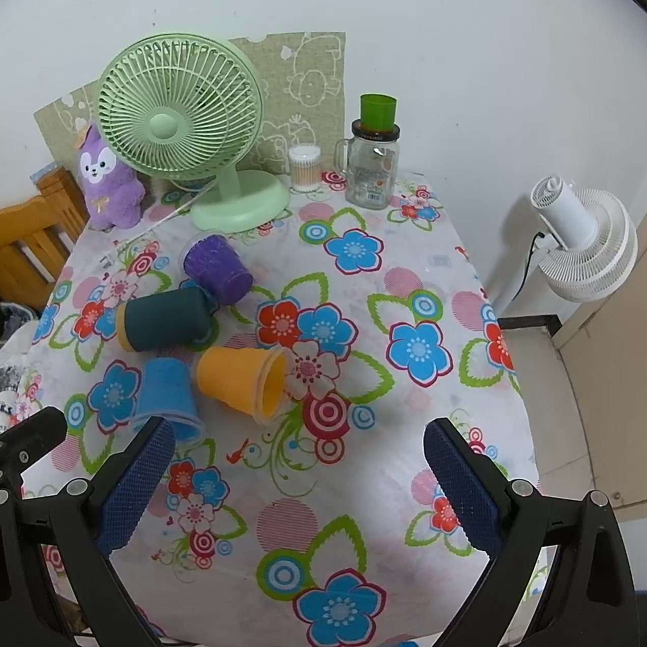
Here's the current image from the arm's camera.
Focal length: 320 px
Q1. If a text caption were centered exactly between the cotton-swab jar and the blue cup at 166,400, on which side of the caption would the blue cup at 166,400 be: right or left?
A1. left

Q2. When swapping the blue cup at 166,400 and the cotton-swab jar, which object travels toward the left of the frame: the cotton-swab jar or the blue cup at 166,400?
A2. the cotton-swab jar

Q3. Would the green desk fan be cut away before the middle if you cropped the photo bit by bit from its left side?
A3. yes

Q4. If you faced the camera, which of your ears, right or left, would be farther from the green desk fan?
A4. left

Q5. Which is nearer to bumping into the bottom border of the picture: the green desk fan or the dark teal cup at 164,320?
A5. the dark teal cup

